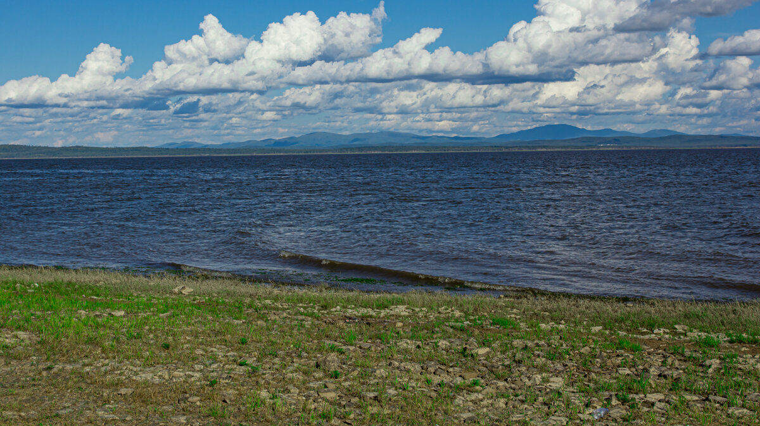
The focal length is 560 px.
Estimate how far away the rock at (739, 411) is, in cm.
847.7
